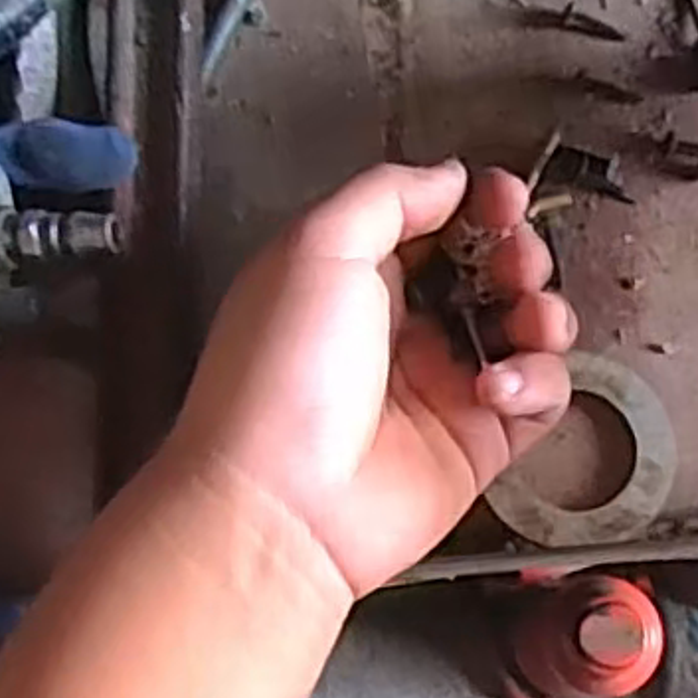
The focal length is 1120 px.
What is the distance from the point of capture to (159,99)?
39.0cm

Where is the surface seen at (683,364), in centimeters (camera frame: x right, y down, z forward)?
(12.0, 0.6, 39.5)

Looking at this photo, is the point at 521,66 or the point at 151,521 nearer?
the point at 151,521

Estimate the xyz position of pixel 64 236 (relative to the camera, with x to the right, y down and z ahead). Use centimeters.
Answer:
(-7.8, -3.0, 31.9)

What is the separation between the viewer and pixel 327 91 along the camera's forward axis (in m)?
0.43

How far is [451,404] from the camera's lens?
328 mm

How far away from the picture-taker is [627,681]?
531 millimetres

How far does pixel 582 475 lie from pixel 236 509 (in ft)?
0.51

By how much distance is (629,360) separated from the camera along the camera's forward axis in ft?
1.29

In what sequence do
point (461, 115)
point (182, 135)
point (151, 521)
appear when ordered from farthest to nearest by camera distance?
point (461, 115) > point (182, 135) > point (151, 521)

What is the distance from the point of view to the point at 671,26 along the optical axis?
438mm

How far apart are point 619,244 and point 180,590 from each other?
0.22 meters

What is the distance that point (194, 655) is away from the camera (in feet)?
0.87

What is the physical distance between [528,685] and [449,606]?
69mm

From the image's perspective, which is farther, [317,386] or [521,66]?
[521,66]

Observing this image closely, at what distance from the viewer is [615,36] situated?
43.7cm

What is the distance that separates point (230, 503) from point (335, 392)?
0.129ft

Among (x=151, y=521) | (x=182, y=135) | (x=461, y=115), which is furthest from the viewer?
(x=461, y=115)

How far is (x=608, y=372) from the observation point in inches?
15.37

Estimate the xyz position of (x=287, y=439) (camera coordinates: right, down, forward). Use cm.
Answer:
(-1.5, 2.3, 27.9)

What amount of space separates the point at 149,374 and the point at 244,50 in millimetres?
148

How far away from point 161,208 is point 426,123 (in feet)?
0.36
